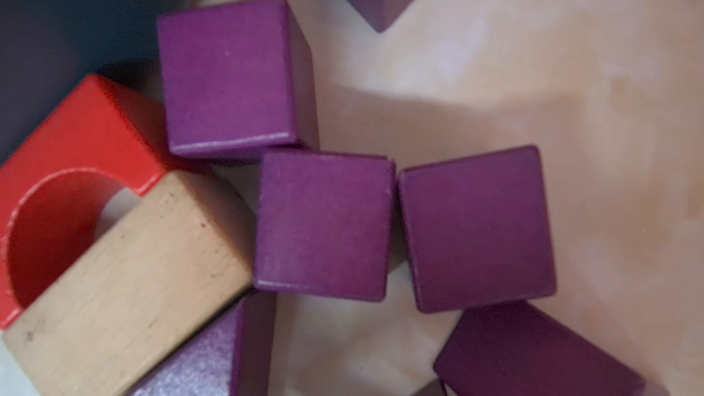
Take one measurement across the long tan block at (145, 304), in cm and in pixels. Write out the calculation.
Actual span ~ 2.9 cm
Edges: (93, 244), (179, 343)
Apparent span = sqrt((179 - 93)**2 + (343 - 244)**2) = 131 px
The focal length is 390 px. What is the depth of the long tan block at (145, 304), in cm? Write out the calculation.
Distance = focal length * actual span / apparent span = 390 * 2.9 / 131 = 8.6 cm
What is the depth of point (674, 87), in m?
0.10
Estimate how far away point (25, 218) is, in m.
0.10
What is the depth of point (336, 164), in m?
0.08
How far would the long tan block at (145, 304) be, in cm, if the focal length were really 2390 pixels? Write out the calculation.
Distance = focal length * actual span / apparent span = 2390 * 2.9 / 131 = 52.9 cm
